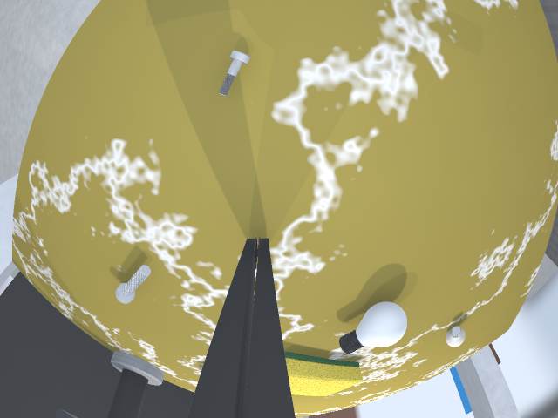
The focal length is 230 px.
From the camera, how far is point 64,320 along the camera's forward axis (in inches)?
10.44

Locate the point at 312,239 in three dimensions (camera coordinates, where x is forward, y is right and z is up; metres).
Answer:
(0.122, 0.018, -0.017)

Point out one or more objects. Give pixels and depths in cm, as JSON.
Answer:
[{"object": "bolt", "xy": [234, 70], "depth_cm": 7.5}, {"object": "sponge", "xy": [320, 374], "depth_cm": 18.3}, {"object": "bulb", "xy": [377, 328], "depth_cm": 12.9}]

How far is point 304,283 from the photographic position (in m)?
0.139

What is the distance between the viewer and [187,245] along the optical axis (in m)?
0.123

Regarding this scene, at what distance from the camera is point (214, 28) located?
69 millimetres

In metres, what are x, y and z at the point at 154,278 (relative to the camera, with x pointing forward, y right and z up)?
(0.139, -0.088, -0.049)

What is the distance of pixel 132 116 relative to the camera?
3.38 inches

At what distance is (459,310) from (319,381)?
0.174m

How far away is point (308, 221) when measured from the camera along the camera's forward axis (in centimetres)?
11.6

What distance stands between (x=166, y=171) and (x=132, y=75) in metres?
0.052

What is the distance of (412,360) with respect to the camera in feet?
0.802

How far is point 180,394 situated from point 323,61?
0.660 metres

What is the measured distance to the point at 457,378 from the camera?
1.300m

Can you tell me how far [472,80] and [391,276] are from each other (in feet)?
0.440
